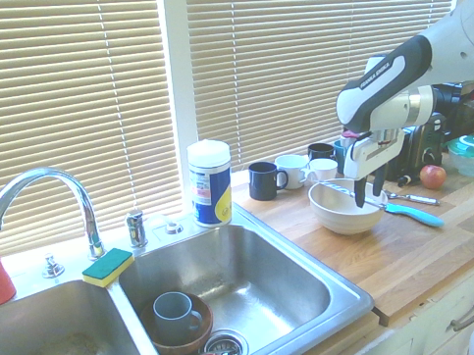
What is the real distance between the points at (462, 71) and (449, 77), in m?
0.022
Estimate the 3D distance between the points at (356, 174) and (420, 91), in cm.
20.9
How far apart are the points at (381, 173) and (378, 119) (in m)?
0.271
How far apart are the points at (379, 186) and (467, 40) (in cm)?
51.1
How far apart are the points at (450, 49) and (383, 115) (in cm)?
19.7
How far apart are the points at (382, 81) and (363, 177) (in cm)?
30.4
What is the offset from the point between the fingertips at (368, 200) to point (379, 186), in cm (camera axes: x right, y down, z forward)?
2.9, -3.3, 0.6
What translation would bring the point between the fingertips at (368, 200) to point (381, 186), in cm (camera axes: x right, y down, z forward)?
3.2, -3.3, 0.2
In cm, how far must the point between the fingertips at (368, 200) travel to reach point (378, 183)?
4.8
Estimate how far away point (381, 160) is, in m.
0.885
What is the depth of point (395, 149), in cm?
91.6
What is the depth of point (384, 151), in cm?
88.1
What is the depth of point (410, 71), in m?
0.558
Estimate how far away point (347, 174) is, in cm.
84.2
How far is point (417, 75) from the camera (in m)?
0.557
